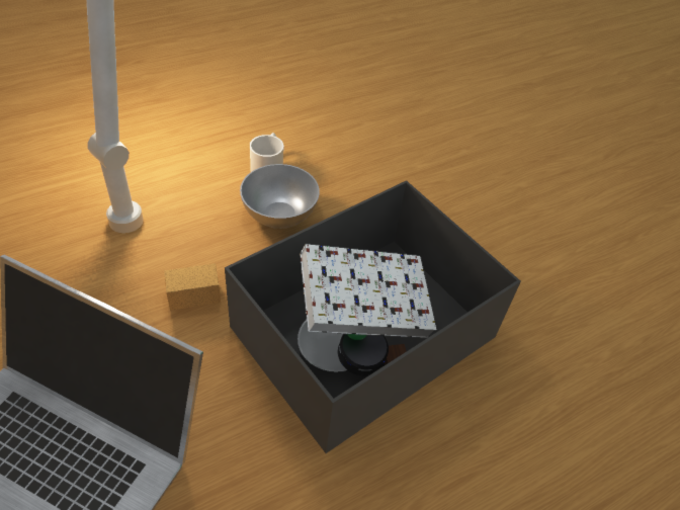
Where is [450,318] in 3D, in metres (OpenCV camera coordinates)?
(0.214, 0.122, 1.221)

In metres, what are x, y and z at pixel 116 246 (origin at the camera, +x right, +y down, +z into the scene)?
(-0.448, -0.017, 1.281)

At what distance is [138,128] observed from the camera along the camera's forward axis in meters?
1.530

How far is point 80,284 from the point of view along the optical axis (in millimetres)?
1211

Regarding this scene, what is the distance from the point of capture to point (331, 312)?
101.5 centimetres

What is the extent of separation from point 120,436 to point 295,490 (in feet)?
0.950

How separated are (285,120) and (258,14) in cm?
52.6

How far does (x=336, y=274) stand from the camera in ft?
3.477

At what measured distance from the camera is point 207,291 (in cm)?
117.4

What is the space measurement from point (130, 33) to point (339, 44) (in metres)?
0.593

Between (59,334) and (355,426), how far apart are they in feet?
1.592

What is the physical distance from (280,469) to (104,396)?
0.298 meters

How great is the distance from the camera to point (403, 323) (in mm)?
1053

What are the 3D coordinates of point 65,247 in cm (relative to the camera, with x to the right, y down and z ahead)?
(-54.5, -1.5, 126.9)

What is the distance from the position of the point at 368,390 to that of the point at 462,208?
0.612 metres

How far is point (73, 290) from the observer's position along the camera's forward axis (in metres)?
0.936

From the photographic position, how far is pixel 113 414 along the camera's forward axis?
1.003 meters

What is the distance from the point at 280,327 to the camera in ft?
3.863
